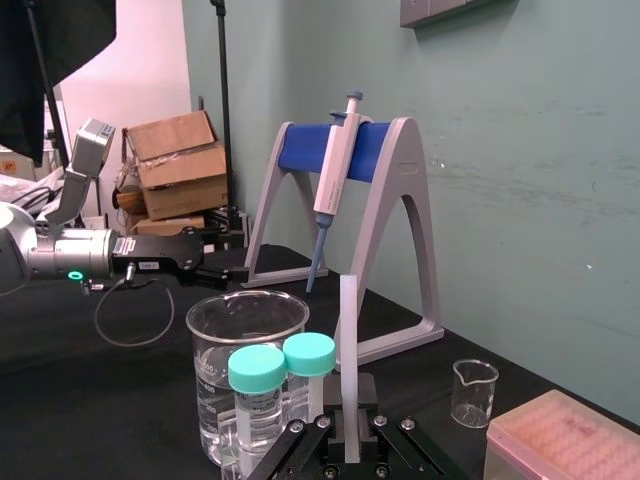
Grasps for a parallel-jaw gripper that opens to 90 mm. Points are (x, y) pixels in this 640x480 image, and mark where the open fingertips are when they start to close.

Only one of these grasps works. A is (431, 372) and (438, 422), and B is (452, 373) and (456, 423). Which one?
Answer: B

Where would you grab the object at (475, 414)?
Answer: [[438, 389], [506, 406]]

